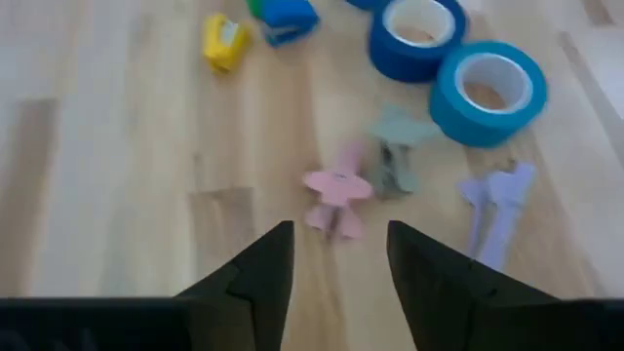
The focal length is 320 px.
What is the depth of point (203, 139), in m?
0.206
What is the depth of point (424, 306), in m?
0.079
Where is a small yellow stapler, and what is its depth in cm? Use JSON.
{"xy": [226, 34], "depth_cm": 21.8}
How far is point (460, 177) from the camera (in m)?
0.191
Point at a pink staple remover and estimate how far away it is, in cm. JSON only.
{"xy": [341, 186], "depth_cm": 19.0}
